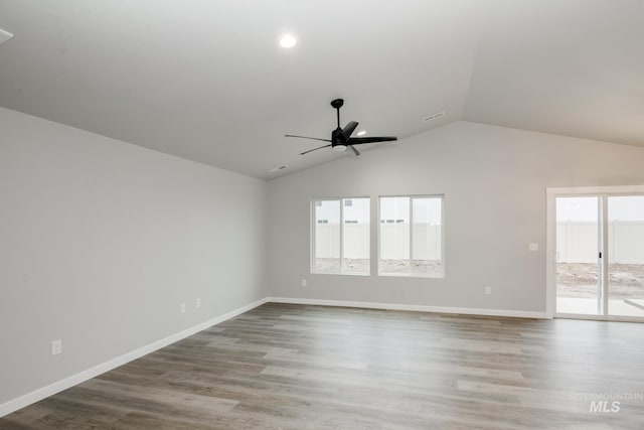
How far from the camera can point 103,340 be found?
3689mm

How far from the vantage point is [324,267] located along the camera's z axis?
23.0 feet

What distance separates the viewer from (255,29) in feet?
8.12

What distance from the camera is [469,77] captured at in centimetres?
423

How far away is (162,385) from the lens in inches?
133

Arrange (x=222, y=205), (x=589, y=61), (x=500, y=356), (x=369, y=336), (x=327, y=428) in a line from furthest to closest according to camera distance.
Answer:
(x=222, y=205)
(x=369, y=336)
(x=500, y=356)
(x=589, y=61)
(x=327, y=428)

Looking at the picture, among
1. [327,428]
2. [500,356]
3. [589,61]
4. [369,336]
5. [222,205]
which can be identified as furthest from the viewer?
[222,205]

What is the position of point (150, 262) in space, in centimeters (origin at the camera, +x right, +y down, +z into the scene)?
(-214, 59, 434)

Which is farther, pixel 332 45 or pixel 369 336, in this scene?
pixel 369 336

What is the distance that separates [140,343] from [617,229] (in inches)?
287

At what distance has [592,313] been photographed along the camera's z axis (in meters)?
5.73

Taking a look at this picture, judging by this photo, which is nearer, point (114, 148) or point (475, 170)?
point (114, 148)

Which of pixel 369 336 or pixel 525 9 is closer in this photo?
pixel 525 9

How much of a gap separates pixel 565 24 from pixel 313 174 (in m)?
4.71

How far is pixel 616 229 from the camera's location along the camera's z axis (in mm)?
5672

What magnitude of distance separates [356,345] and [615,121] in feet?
15.1

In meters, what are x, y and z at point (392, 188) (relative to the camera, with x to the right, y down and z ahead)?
(1.34, -0.49, 6.54)

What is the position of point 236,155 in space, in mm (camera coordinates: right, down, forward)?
(-1283, -896, 5242)

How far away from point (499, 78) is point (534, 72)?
0.39m

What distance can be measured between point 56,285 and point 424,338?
14.0ft

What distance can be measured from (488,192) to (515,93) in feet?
6.59

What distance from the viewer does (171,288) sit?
4688 mm

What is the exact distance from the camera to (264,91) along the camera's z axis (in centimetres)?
346
